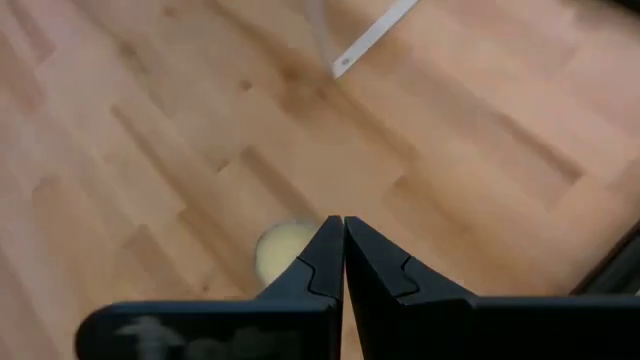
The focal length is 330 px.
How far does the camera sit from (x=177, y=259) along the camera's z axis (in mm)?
299

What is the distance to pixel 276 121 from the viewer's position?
1.035 feet

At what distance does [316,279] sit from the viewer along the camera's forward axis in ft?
0.215

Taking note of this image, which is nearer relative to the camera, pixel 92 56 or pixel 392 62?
pixel 392 62

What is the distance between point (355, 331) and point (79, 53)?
427mm

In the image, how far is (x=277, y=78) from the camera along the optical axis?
0.326 metres

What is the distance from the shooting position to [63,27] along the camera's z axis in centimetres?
39.2

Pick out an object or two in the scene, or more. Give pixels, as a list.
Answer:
- pale candle (277,243)

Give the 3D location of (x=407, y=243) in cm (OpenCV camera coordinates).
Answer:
(7.4, 5.2, 26.9)

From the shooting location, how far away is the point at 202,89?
0.338 meters

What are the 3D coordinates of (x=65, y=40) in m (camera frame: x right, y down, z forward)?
(-0.301, -0.168, 0.386)

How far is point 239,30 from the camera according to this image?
1.140 feet

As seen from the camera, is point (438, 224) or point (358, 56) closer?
point (438, 224)

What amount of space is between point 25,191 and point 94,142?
3.53 inches

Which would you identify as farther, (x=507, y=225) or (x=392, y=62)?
(x=392, y=62)

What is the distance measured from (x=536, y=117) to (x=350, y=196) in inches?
6.75

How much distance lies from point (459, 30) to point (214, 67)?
0.804 feet

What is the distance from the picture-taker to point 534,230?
25.6 cm
